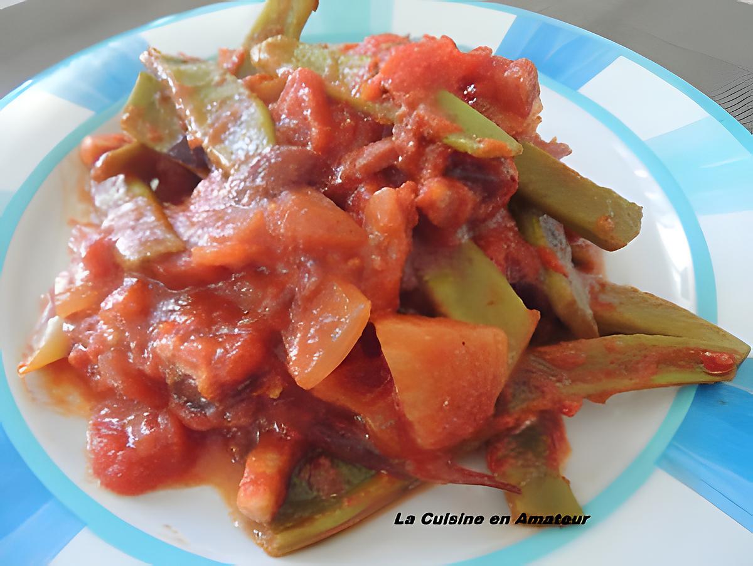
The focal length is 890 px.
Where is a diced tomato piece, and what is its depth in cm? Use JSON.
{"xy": [444, 374], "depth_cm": 19.2}
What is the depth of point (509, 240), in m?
0.218
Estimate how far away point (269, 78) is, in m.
0.243
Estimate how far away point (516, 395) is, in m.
0.208
